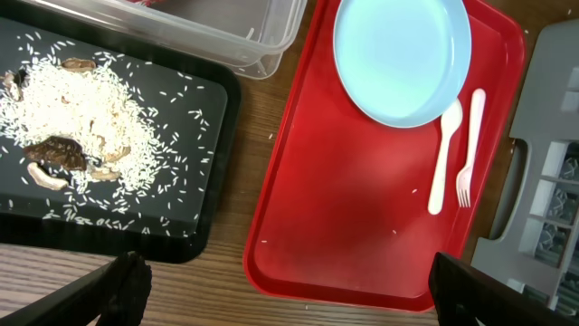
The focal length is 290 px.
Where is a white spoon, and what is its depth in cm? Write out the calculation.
Position in the image: (450, 120)
Edges: (430, 212), (456, 99)
Span in the image = sqrt((456 - 430)^2 + (212 - 99)^2) = 116 px
Actual span ≈ 15.0 cm
Depth = focal length * actual span / span in the image = 290 * 15.0 / 116 = 37.5 cm
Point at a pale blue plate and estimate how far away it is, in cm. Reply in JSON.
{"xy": [403, 44], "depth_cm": 34.8}
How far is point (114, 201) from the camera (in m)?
0.281
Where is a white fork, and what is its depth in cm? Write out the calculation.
Position in the image: (479, 95)
Edges: (461, 206), (478, 89)
Span in the image = sqrt((478 - 461)^2 + (206 - 89)^2) = 118 px
Actual span ≈ 15.8 cm
Depth = focal length * actual span / span in the image = 290 * 15.8 / 118 = 38.8 cm
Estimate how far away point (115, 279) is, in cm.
7.8
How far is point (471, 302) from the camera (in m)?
0.074
